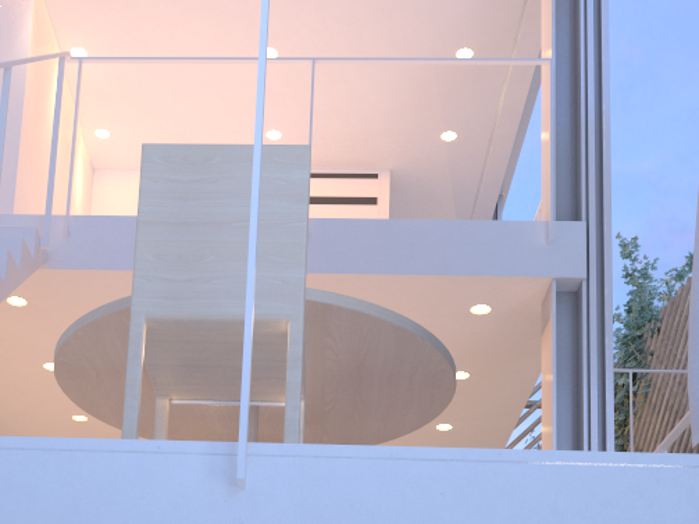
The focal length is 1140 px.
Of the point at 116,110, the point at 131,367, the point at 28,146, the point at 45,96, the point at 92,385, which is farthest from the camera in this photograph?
the point at 116,110

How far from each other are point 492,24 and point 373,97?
53 cm

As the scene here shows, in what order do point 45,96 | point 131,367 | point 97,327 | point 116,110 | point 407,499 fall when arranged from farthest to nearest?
point 116,110
point 45,96
point 97,327
point 131,367
point 407,499

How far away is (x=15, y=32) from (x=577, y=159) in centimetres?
180

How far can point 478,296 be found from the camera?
3.36 metres

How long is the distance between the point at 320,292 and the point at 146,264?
29 centimetres

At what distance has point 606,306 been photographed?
3.22 meters

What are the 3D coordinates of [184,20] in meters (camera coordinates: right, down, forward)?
(-0.57, -0.77, 4.24)

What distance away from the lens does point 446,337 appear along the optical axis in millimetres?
3581

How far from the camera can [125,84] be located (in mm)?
4521

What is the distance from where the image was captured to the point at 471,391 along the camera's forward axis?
12.9 ft

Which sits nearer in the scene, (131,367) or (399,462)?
(399,462)

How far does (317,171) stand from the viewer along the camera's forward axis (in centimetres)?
497

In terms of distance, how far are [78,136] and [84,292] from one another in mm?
1456

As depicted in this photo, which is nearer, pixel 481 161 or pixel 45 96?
pixel 45 96

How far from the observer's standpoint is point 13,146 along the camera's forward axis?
375 centimetres

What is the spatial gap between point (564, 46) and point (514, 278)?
0.77 m

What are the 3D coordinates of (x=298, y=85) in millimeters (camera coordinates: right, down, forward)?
(-197, -599, 4530)

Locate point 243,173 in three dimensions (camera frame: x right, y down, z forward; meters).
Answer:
(-0.12, -0.09, 1.37)

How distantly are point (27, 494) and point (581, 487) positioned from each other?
510 millimetres

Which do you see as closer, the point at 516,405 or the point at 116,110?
the point at 516,405

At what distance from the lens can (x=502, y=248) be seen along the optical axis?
3.29m

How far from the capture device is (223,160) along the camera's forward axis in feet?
4.52
